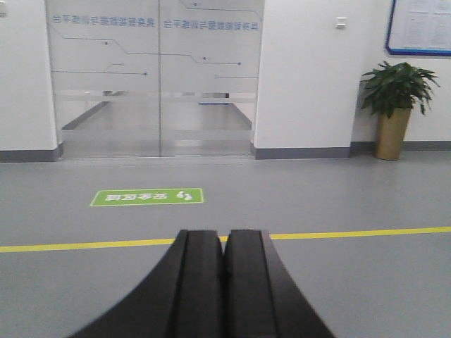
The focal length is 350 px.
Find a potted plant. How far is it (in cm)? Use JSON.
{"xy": [395, 87], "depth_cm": 314.4}
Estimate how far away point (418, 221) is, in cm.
217.7
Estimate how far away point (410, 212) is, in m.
2.311
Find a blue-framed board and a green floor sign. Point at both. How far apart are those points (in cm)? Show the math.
Blue-framed board: at (420, 22), depth: about 337.2 cm
Green floor sign: at (165, 195), depth: about 247.2 cm
Difference across the image: about 282.1 cm
Depth difference = 337.2 - 247.2 = 90.0 cm
Distance = sqrt(difference across the image^2 + depth difference^2) = sqrt(282.1^2 + 90.0^2) = 296.1 cm
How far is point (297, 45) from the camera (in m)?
3.095
